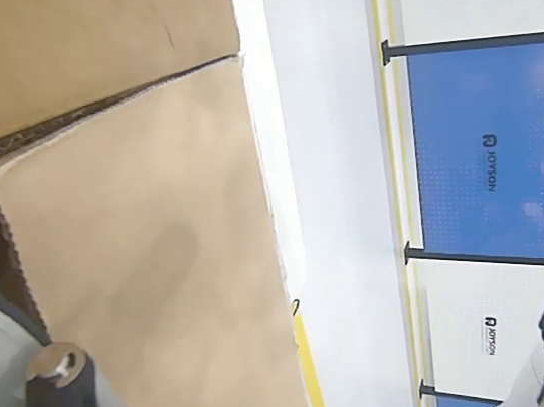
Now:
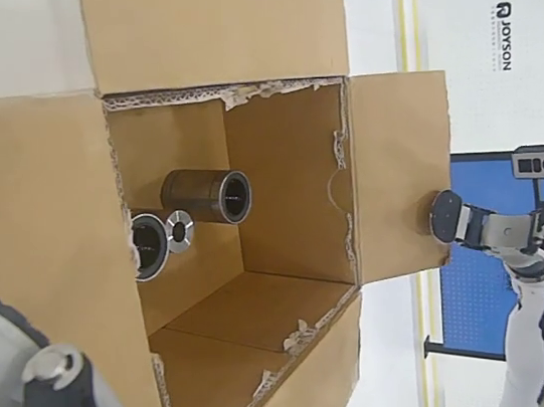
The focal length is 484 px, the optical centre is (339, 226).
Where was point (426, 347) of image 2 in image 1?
[407, 253]
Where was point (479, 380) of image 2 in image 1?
[461, 278]
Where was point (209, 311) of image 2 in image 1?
out of view
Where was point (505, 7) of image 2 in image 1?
out of view
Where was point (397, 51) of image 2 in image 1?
out of view
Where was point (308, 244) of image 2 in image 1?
hidden
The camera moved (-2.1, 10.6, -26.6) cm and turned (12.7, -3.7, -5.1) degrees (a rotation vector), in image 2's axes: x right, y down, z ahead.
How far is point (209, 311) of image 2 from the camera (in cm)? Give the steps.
In image 1: out of view, so can't triangulate
Depth ≈ 49.8 cm
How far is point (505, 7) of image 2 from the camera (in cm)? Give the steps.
In image 1: out of view, so can't triangulate
Depth ≈ 284.3 cm
